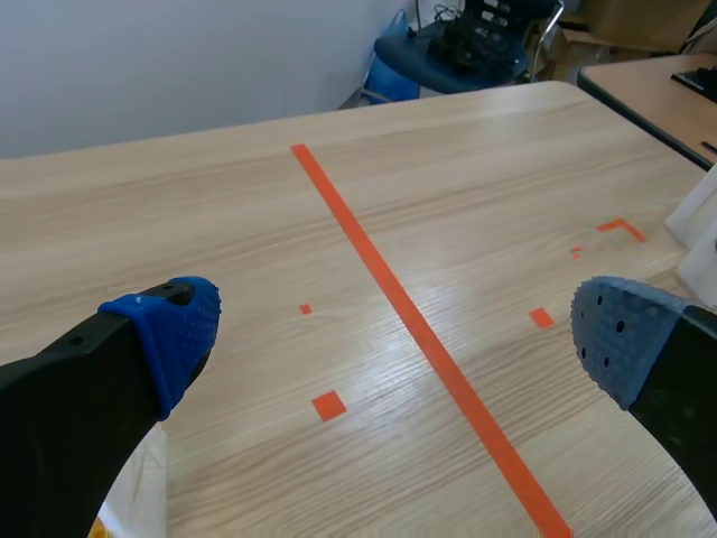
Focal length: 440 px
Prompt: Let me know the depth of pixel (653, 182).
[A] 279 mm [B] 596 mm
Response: [B]

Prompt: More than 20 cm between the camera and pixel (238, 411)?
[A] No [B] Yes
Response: [B]

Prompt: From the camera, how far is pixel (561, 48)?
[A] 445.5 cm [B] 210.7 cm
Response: [B]

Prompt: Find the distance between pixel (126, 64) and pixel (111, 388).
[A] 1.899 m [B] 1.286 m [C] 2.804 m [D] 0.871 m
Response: [B]

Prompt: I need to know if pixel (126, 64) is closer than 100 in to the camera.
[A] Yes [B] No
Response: [A]

